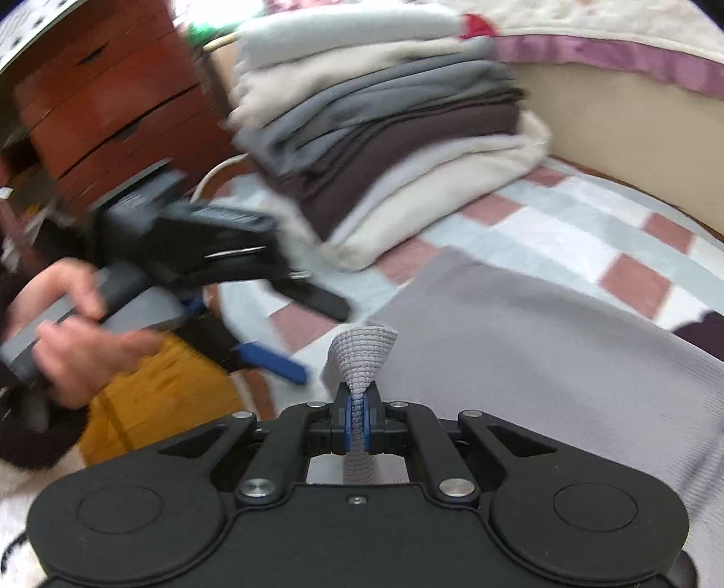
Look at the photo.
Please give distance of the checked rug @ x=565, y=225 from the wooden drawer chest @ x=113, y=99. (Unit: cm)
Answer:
76.9 centimetres.
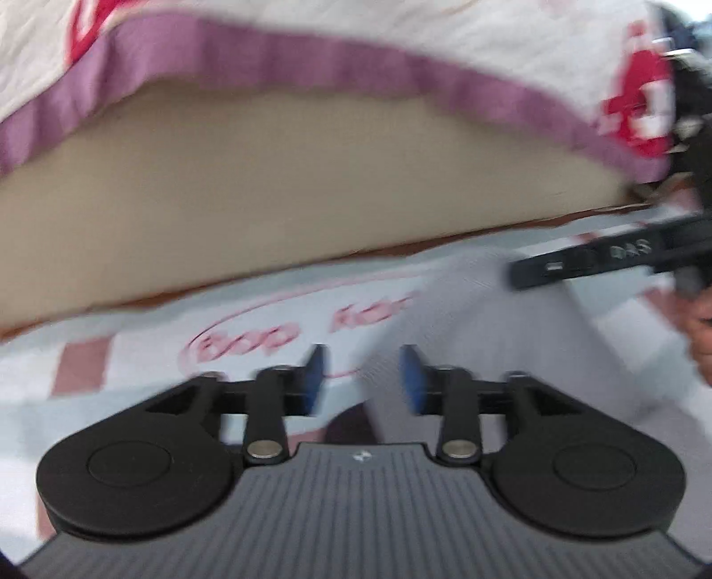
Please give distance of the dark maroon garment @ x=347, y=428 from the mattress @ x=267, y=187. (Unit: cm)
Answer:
20.6 centimetres.
